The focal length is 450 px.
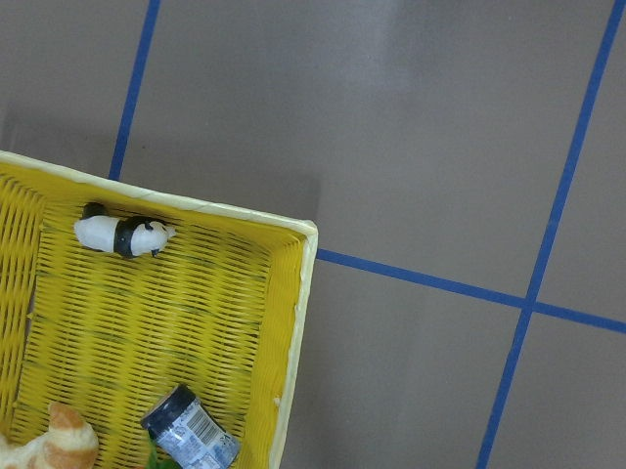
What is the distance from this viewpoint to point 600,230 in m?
0.418

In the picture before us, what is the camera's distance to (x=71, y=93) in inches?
16.33

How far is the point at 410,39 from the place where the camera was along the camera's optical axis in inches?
16.06

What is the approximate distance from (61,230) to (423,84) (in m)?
0.357

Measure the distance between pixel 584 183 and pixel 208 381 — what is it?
1.293 ft

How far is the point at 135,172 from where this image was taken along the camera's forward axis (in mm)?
419

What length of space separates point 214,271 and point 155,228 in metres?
0.068

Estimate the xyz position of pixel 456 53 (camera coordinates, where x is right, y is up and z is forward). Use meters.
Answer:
(0.129, 0.163, 0.408)

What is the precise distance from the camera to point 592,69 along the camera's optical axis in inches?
16.04

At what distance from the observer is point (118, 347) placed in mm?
423

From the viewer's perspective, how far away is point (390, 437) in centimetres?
43.3

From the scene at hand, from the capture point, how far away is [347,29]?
40.8 cm

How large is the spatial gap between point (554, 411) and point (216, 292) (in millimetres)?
340

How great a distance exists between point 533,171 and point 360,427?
290mm

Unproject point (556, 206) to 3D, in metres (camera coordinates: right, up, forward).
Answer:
(0.225, 0.024, 0.417)

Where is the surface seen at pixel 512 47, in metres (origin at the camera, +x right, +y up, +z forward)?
(0.180, 0.168, 0.407)

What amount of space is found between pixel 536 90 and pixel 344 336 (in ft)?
0.940

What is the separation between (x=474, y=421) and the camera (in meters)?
0.432
